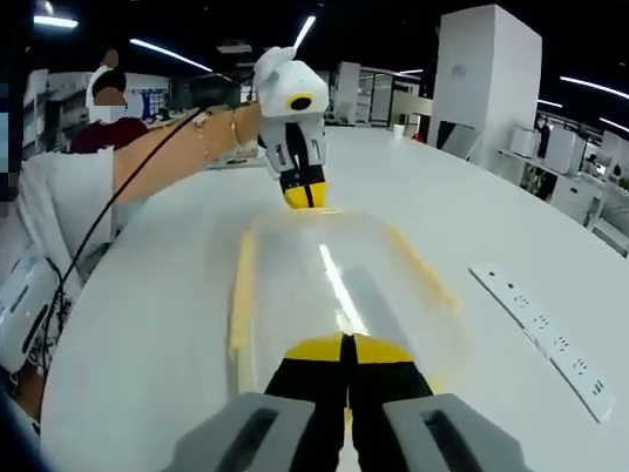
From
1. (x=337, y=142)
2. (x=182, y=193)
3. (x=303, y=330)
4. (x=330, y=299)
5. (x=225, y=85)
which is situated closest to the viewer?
(x=303, y=330)

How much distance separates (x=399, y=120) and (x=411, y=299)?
6.441m

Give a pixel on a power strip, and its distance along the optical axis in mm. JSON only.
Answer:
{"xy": [546, 336], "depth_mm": 175}

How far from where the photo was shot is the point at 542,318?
198mm

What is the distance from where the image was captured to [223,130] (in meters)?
0.296

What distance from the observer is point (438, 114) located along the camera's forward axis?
9.103 feet

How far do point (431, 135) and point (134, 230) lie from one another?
3.557 m

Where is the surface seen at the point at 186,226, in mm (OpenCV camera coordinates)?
(-228, -16, 396)

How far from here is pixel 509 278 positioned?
0.882ft

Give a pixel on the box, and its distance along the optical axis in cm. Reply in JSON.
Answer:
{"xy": [335, 284], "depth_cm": 28.2}

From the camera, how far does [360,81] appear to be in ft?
17.422

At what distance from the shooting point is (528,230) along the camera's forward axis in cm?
39.6

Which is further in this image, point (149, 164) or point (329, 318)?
point (149, 164)

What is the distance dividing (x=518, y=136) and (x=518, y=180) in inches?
40.45

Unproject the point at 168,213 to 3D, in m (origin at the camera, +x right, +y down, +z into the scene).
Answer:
(-0.300, -0.043, 0.442)

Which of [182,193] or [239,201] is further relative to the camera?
[182,193]

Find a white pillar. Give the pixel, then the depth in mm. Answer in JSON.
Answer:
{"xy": [487, 72], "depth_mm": 1761}

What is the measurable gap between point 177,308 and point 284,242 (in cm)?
17.8

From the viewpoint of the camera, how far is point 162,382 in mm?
161

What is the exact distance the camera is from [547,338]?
0.561 feet
